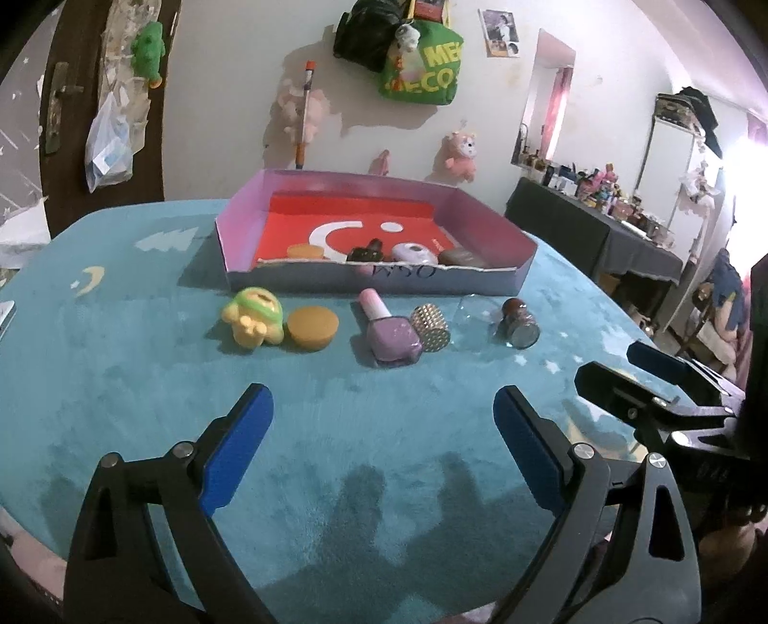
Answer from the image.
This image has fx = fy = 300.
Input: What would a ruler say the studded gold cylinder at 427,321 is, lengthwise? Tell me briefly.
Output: around 3.8 centimeters
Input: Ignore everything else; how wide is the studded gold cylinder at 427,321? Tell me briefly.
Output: Something like 2.3 centimeters.
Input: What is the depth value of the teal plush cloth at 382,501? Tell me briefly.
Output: It's about 12.8 centimeters away.
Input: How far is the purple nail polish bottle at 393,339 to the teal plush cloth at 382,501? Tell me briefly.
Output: About 11.0 centimeters apart.
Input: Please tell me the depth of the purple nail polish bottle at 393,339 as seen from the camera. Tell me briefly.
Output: The camera is 20.6 centimeters from the purple nail polish bottle at 393,339.
